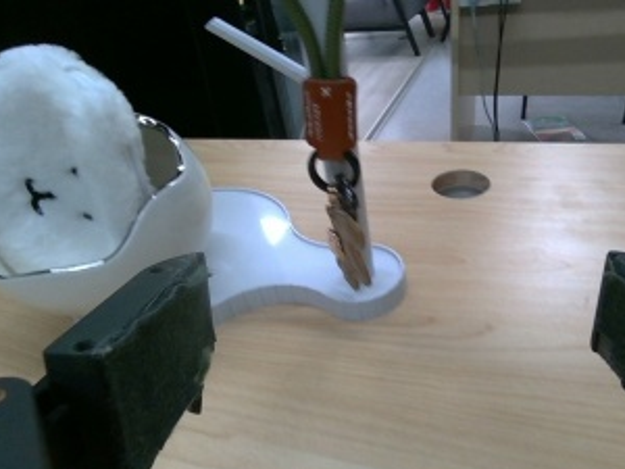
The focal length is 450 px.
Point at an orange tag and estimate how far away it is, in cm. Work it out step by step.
Pixel: (332, 94)
Opposite edges: (329, 80), (329, 159)
Size in the image = 159 - 80 = 79 px
Physical size ≈ 3.6 cm
Distance = focal length · physical size / size in the image = 450 · 3.6 / 79 = 20.5 cm
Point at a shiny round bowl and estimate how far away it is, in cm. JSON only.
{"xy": [63, 290], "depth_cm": 24.0}
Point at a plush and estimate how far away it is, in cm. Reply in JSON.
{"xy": [55, 157], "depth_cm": 24.9}
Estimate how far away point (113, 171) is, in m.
0.228
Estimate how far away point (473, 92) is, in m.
1.442
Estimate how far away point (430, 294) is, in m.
0.288
